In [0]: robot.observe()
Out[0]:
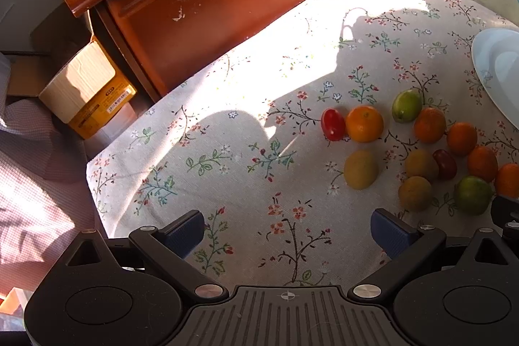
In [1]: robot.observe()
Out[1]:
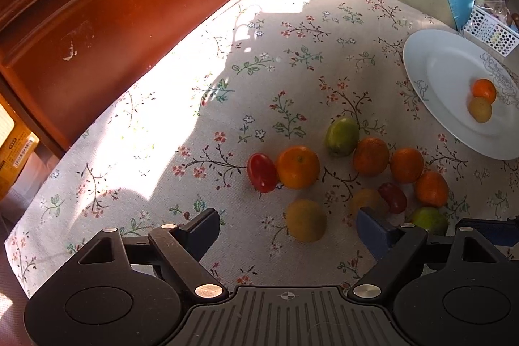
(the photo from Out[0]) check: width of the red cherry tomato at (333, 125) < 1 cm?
No.
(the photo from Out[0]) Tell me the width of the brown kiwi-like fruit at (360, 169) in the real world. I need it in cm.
Best guess: 2.8 cm.
